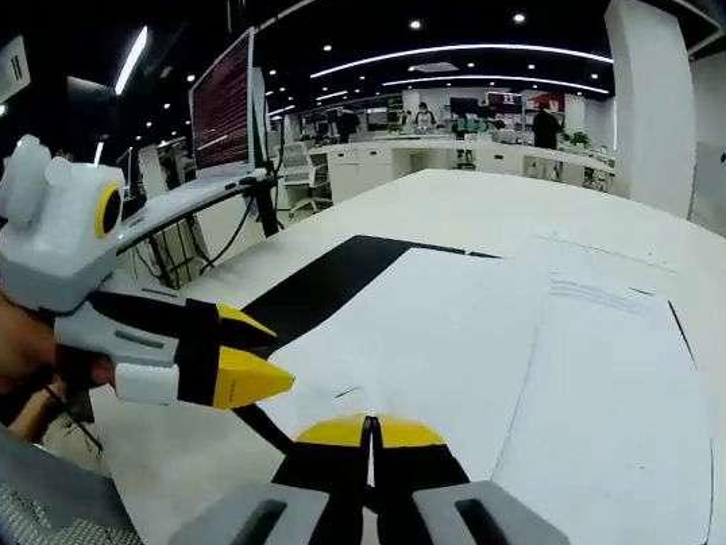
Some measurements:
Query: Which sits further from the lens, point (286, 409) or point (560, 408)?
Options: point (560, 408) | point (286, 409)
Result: point (286, 409)
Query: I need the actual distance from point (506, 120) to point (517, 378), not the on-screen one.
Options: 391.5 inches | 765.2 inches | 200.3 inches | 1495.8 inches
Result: 200.3 inches
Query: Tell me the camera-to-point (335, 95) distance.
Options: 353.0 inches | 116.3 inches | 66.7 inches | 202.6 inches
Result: 202.6 inches
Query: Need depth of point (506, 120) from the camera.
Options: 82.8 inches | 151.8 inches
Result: 151.8 inches
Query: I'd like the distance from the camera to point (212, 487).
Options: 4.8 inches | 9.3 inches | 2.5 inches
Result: 4.8 inches
